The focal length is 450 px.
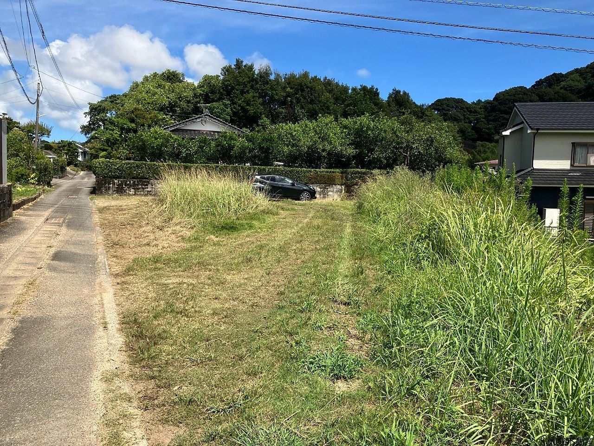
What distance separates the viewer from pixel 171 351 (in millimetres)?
4055

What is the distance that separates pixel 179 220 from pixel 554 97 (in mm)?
45978

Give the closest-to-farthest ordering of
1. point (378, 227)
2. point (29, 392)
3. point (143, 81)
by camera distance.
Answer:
point (29, 392) → point (378, 227) → point (143, 81)

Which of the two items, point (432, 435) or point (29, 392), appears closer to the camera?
point (432, 435)

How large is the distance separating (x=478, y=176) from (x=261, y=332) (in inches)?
318

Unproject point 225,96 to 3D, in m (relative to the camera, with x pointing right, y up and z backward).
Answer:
(-7.98, 14.16, -50.12)

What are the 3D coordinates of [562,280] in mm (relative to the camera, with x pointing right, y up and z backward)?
(2645, -575, -4457)

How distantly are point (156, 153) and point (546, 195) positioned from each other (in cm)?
2037

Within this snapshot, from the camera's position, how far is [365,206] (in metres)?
14.1

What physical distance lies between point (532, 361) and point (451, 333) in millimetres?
707

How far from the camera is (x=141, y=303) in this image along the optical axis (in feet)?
17.9

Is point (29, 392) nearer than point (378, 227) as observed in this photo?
Yes

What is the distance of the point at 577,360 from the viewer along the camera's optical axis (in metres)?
3.12

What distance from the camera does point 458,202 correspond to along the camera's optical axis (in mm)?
7637

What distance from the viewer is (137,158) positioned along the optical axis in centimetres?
2444

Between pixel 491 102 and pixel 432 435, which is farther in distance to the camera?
pixel 491 102

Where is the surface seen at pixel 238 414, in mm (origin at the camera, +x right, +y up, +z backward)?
(-389, -1276, -2990)

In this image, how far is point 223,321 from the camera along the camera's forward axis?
4.82 meters

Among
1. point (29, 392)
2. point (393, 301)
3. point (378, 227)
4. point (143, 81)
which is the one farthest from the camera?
point (143, 81)

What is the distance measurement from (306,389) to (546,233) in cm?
447

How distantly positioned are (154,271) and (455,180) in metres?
7.33

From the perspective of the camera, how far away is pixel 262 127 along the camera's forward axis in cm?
4547

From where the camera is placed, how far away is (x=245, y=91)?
1966 inches
